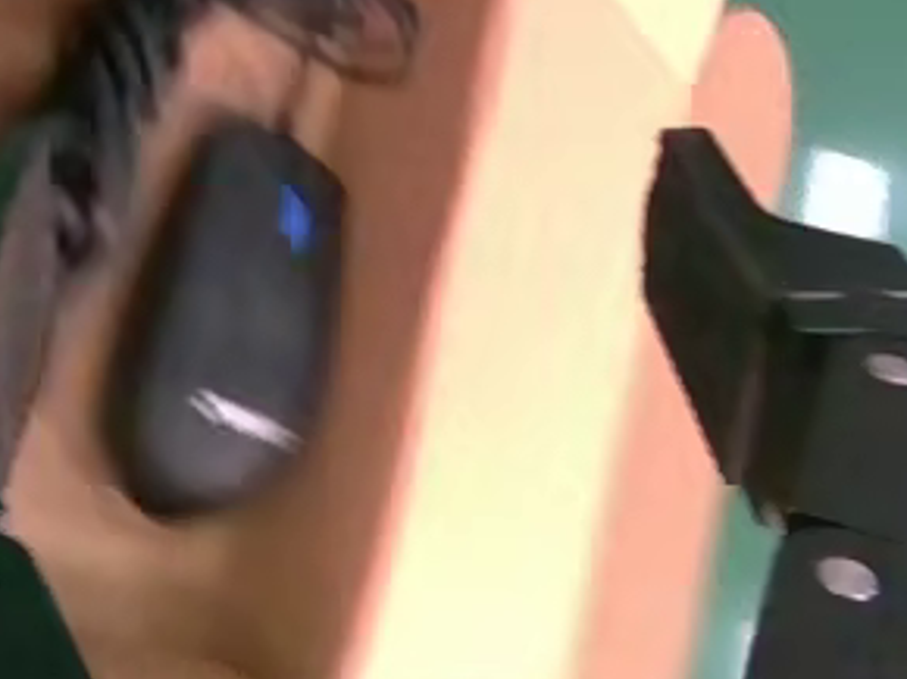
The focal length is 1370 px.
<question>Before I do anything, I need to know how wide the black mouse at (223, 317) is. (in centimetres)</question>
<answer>It's about 6.0 centimetres across.</answer>
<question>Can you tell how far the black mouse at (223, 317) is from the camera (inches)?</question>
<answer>It's about 14.3 inches away.</answer>
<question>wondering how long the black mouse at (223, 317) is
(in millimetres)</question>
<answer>106 millimetres.</answer>
